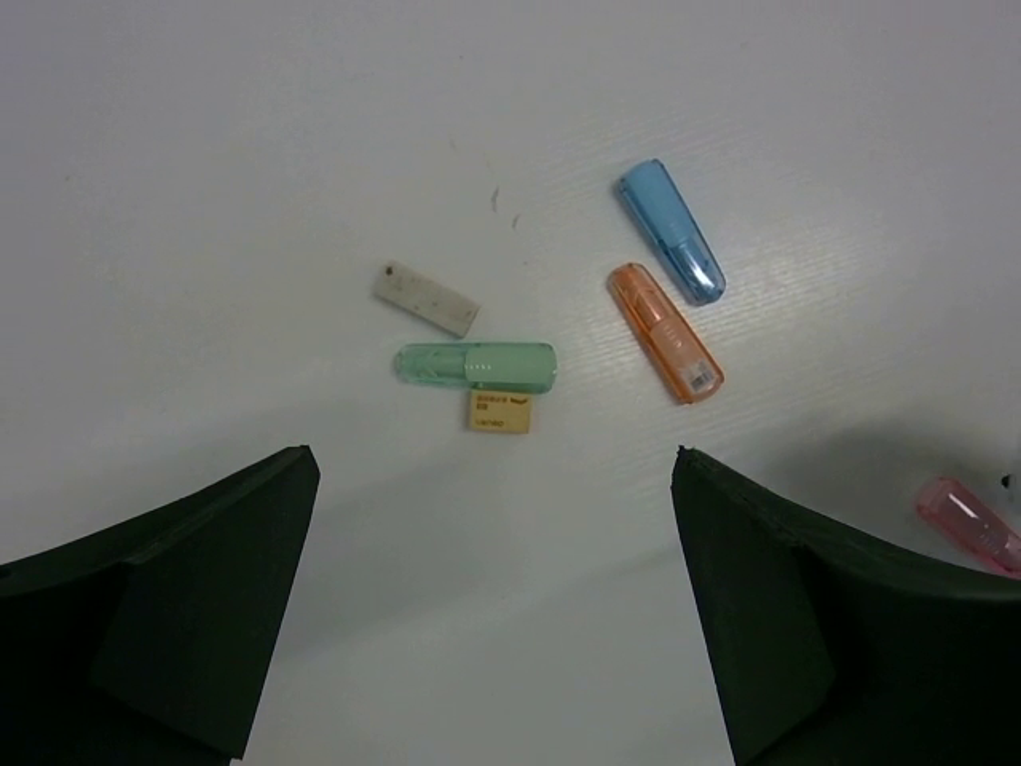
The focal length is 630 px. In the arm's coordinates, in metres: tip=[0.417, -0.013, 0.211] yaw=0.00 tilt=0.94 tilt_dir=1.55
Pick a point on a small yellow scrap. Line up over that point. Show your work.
Small yellow scrap: pixel (495, 410)
Going straight down, the gripper lands at: (496, 441)
Offset right in the image ~ 0.000 m
Offset up in the image ~ 0.017 m
Image right, in the arm's axes = (cos(yaw), sin(yaw)) = (cos(0.00), sin(0.00)) = (1.000, 0.000)
Image up, in the arm's axes = (-sin(yaw), cos(yaw)) = (0.000, 1.000)
Move = offset right * image right + offset up * image up = 0.000 * (1.000, 0.000) + 0.017 * (0.000, 1.000) = (0.000, 0.017) m
New position = tip + move = (0.417, -0.013) + (0.000, 0.017) = (0.417, 0.004) m
Distance to move = sqrt(0.000**2 + 0.017**2) = 0.017 m
Already lined up (within 0.02 m)? 0.017 < 0.02, so yes
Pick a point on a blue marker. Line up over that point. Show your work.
Blue marker: pixel (646, 187)
Going straight down, the gripper lands at: (496, 441)
Offset right in the image ~ 0.083 m
Offset up in the image ~ 0.136 m
Image right, in the arm's axes = (cos(yaw), sin(yaw)) = (cos(0.00), sin(0.00)) = (1.000, 0.000)
Image up, in the arm's axes = (-sin(yaw), cos(yaw)) = (0.000, 1.000)
Move = offset right * image right + offset up * image up = 0.083 * (1.000, 0.000) + 0.136 * (0.000, 1.000) = (0.083, 0.136) m
New position = tip + move = (0.417, -0.013) + (0.083, 0.136) = (0.500, 0.123) m
Distance to move = sqrt(0.083**2 + 0.136**2) = 0.159 m
Already lined up (within 0.02 m)? 0.159 >= 0.02, so no
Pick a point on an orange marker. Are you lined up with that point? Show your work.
Orange marker: pixel (686, 366)
Going straight down, the gripper lands at: (496, 441)
Offset right in the image ~ 0.104 m
Offset up in the image ~ 0.040 m
Image right, in the arm's axes = (cos(yaw), sin(yaw)) = (cos(0.00), sin(0.00)) = (1.000, 0.000)
Image up, in the arm's axes = (-sin(yaw), cos(yaw)) = (0.000, 1.000)
Move = offset right * image right + offset up * image up = 0.104 * (1.000, 0.000) + 0.040 * (0.000, 1.000) = (0.104, 0.040) m
New position = tip + move = (0.417, -0.013) + (0.104, 0.040) = (0.521, 0.027) m
Distance to move = sqrt(0.104**2 + 0.040**2) = 0.111 m
Lined up (within 0.02 m)? 0.111 >= 0.02, so no
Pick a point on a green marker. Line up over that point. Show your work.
Green marker: pixel (522, 367)
Going straight down, the gripper lands at: (496, 441)
Offset right in the image ~ 0.015 m
Offset up in the image ~ 0.039 m
Image right, in the arm's axes = (cos(yaw), sin(yaw)) = (cos(0.00), sin(0.00)) = (1.000, 0.000)
Image up, in the arm's axes = (-sin(yaw), cos(yaw)) = (0.000, 1.000)
Move = offset right * image right + offset up * image up = 0.015 * (1.000, 0.000) + 0.039 * (0.000, 1.000) = (0.015, 0.039) m
New position = tip + move = (0.417, -0.013) + (0.015, 0.039) = (0.432, 0.026) m
Distance to move = sqrt(0.015**2 + 0.039**2) = 0.042 m
Already lined up (within 0.02 m)? 0.042 >= 0.02, so no
